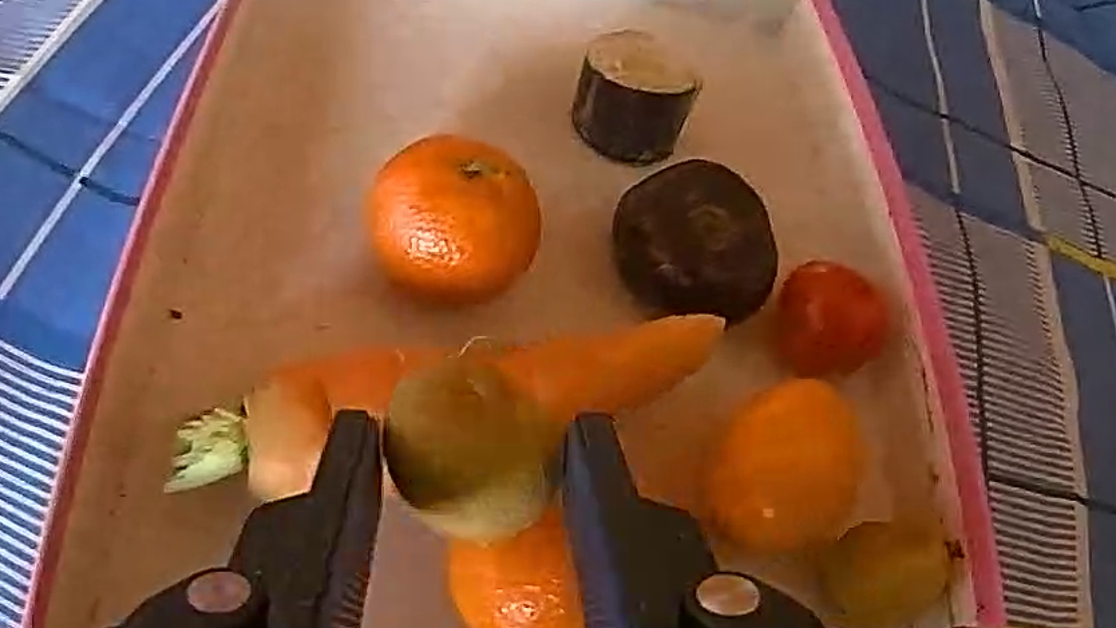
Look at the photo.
Input: Suppose you tipped the photo onto its side so its top edge faced right. Which of the orange fruit at (455,213) or the carrot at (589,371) would sit nearer the right edge?
Output: The orange fruit.
Input: Trimming the image from the bottom edge upward, which of the carrot or the orange fruit at (455,213) stays visible longer?
Output: The orange fruit.
